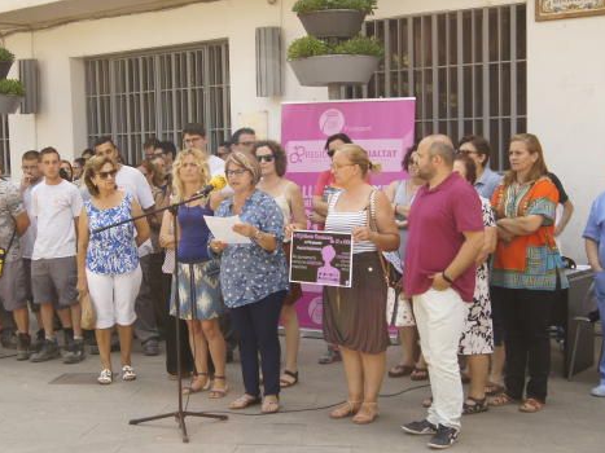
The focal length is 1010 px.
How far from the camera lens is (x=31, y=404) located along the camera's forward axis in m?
7.25

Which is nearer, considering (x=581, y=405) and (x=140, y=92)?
(x=581, y=405)

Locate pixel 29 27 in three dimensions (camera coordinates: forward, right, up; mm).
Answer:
(14369, -3913, 2846)

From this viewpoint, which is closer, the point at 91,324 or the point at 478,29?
the point at 91,324

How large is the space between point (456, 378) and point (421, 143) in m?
1.39

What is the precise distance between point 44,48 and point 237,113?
3.92 m

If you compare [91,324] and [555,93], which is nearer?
[91,324]

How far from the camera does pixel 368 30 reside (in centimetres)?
1068

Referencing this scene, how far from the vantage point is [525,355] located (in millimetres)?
6897

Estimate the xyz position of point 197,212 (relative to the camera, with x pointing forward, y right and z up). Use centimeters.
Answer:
(713, -74, 10)

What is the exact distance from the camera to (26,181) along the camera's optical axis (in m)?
9.24

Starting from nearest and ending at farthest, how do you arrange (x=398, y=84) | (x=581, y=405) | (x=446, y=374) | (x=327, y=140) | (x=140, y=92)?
(x=446, y=374) < (x=581, y=405) < (x=327, y=140) < (x=398, y=84) < (x=140, y=92)

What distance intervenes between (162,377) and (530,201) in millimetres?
3244

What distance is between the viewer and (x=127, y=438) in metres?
6.27

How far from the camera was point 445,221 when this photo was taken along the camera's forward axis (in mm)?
5823

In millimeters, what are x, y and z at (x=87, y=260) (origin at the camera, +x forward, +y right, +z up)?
(7683, -1649, -263)

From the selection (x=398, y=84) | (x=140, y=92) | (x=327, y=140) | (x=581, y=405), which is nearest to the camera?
(x=581, y=405)

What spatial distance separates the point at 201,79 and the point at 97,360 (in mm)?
4989

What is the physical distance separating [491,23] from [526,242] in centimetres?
387

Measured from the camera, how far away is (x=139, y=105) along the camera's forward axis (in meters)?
13.5

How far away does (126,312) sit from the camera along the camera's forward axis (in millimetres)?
7725

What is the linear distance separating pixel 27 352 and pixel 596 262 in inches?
194

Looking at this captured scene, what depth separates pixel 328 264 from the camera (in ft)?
20.3
